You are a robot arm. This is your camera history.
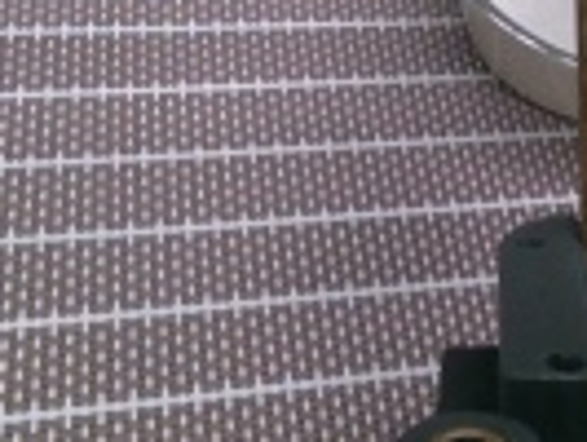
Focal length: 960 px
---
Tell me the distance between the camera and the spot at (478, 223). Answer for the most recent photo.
About 143 mm
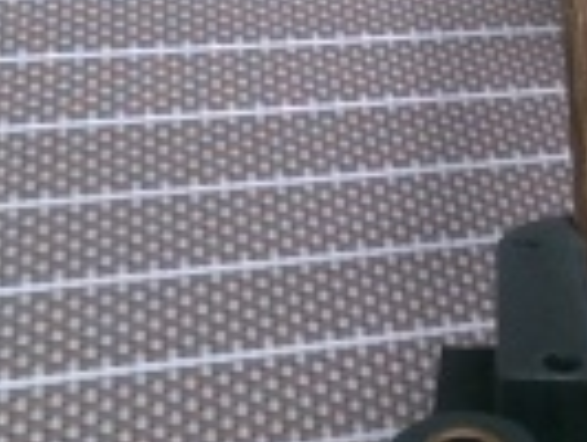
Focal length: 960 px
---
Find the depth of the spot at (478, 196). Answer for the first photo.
About 145 mm
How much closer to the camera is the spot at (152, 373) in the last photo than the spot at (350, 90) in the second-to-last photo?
33 mm
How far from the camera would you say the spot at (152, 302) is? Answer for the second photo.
About 129 mm
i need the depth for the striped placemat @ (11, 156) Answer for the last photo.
About 142 mm
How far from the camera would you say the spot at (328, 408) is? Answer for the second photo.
About 120 mm
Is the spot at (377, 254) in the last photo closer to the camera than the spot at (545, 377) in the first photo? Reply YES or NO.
NO
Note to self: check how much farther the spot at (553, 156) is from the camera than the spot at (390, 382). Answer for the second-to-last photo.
About 21 mm
